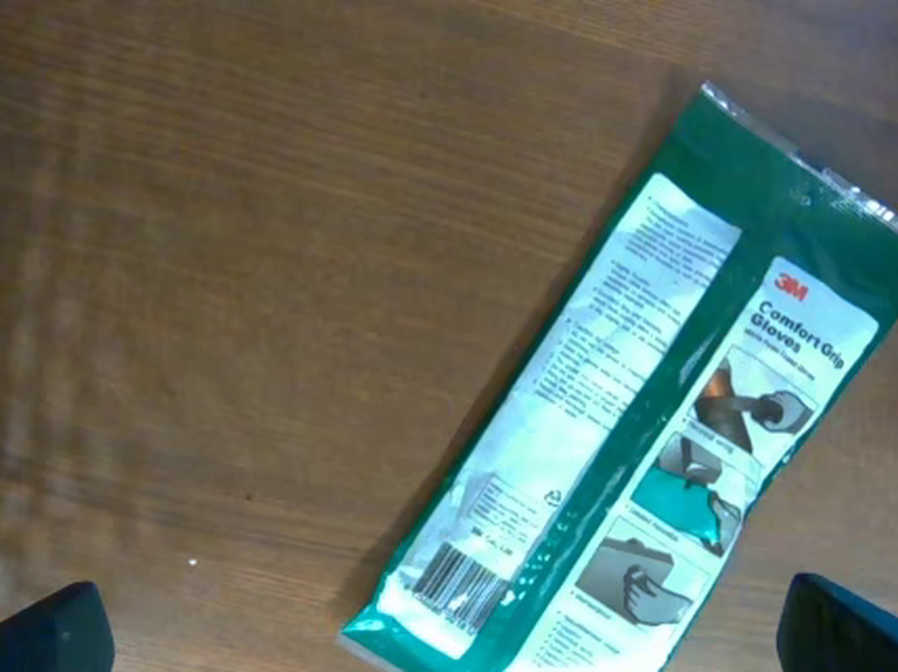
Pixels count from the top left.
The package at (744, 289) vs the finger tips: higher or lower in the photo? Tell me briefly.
The package at (744, 289) is higher in the photo.
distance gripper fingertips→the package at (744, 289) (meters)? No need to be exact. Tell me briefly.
The package lies roughly 0.27 meters from the fingertips.
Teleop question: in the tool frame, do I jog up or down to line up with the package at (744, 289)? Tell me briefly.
It's down in the gripper's frame.
